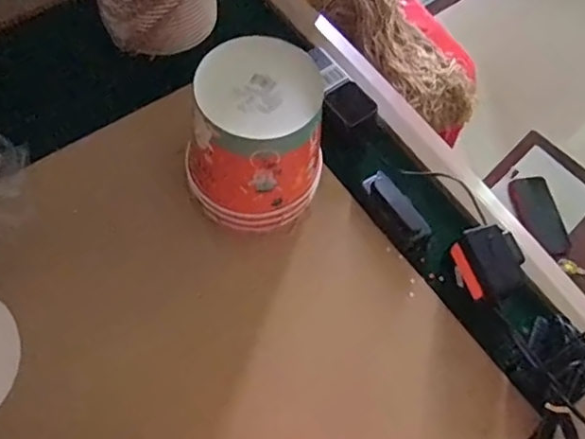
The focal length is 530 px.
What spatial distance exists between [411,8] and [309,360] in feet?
2.483

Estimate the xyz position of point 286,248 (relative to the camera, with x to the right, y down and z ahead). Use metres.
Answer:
(-0.007, 0.035, 0.646)

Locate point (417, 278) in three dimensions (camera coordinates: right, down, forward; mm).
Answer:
(148, 70, 636)

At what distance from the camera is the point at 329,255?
0.640 metres

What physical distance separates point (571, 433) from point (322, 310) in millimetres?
282

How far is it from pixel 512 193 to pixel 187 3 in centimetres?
73.7

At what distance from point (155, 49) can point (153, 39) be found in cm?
1.9

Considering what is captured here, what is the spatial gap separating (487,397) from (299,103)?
0.371 m

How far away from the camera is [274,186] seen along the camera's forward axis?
572mm

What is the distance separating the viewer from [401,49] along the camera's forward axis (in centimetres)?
95.8

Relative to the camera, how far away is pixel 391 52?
948mm

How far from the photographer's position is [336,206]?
2.163ft

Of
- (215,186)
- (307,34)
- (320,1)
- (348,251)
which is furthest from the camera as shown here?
(320,1)

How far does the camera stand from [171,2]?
67.3 cm

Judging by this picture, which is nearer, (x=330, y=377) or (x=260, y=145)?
(x=260, y=145)

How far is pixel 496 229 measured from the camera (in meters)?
0.611

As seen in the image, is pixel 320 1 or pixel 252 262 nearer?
pixel 252 262

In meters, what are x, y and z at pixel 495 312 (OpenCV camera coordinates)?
(0.224, 0.103, 0.598)

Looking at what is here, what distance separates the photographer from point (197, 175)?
0.595 meters

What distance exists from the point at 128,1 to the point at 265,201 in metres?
0.330

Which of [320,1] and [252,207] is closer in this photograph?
[252,207]

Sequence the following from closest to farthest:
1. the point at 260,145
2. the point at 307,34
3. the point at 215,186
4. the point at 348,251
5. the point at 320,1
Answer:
1. the point at 260,145
2. the point at 215,186
3. the point at 348,251
4. the point at 307,34
5. the point at 320,1

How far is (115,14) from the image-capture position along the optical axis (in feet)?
2.307
